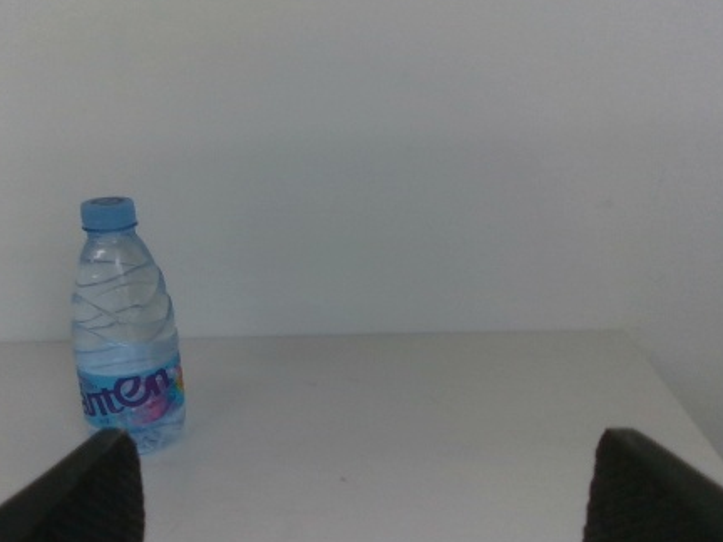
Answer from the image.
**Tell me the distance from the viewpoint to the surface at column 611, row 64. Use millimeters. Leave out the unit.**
586

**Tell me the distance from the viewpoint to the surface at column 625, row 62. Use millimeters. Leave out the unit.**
585

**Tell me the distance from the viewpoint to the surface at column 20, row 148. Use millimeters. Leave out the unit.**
610

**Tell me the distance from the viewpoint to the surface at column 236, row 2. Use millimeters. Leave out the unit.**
569

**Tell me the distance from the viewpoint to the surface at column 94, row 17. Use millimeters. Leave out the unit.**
574

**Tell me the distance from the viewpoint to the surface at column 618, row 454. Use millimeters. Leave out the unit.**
109

